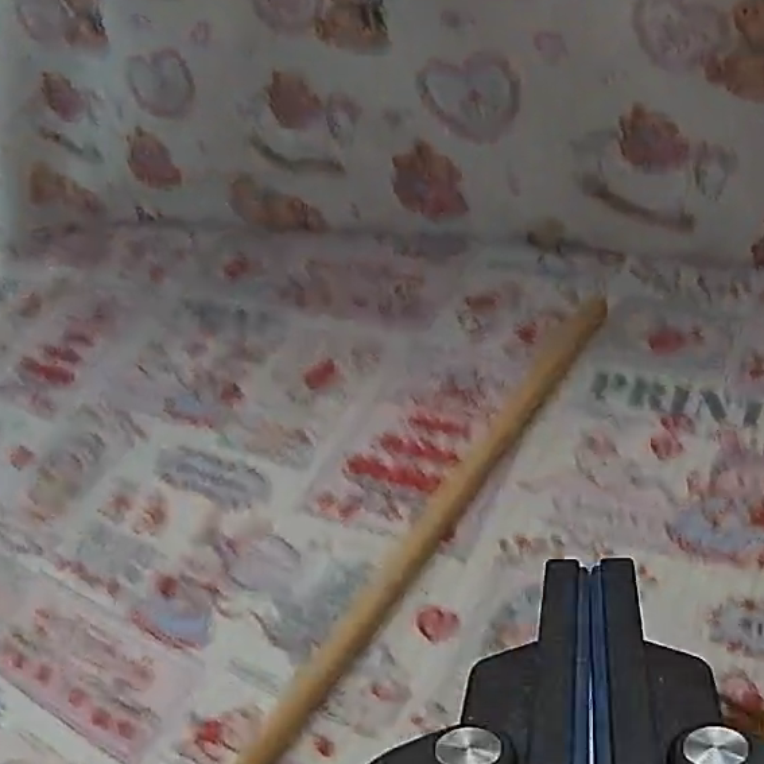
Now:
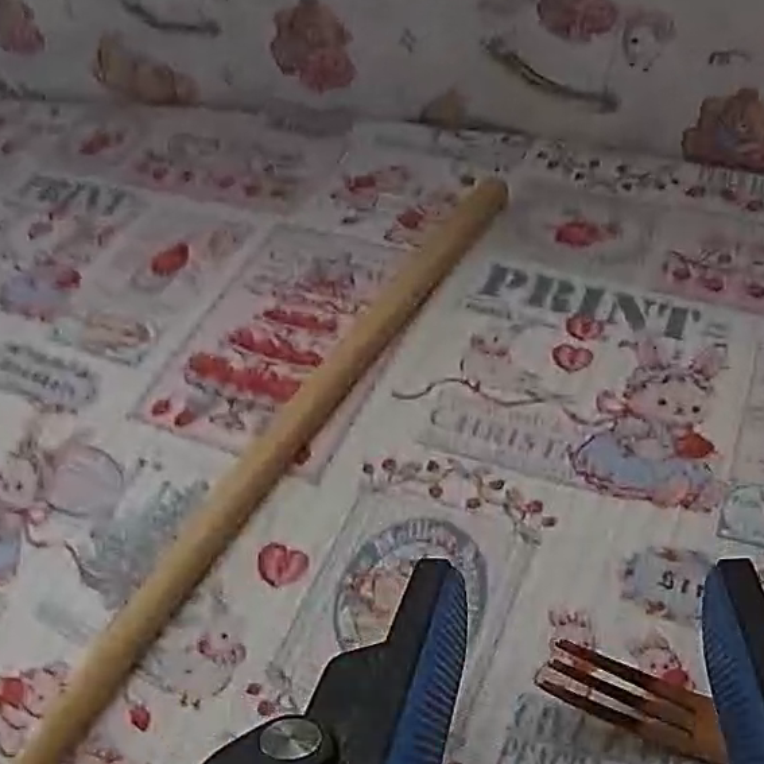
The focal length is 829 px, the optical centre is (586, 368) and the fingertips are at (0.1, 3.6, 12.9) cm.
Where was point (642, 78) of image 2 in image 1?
[712, 204]
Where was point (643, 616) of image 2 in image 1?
[727, 653]
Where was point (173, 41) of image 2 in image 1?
[301, 178]
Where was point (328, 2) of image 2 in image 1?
[439, 146]
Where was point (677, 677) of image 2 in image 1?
[754, 699]
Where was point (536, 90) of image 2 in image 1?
[624, 216]
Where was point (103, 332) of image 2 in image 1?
[267, 438]
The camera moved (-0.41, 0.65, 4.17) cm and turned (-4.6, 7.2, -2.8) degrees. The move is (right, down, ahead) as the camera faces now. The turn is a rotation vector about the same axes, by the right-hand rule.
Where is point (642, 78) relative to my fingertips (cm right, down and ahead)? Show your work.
In image 1: (712, 204)
Lens distortion: too large to triangulate
Depth by eye: about 22.1 cm
Right of the camera: about 1.6 cm
Down from the camera: about -8.1 cm
Offset = (right, down, depth) - fingertips = (1.6, -8.1, 22.1) - (0.1, 3.6, 12.9) = (1.5, -11.7, 9.2) cm
Between the fingers? no
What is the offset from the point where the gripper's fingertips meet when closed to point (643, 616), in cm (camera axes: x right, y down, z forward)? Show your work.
In image 1: (727, 653)
Lens distortion: too large to triangulate
Depth by eye: about 14.7 cm
Right of the camera = (x - centre x) * depth / focal length = (643 - 586) * 14.7 / 829 = 1.0 cm
Down from the camera = (y - centre y) * depth / focal length = (616 - 368) * 14.7 / 829 = 4.4 cm
Offset = (right, down, depth) - fingertips = (1.0, 4.4, 14.7) - (0.1, 3.6, 12.9) = (0.9, 0.8, 1.8) cm
Between the fingers? maybe
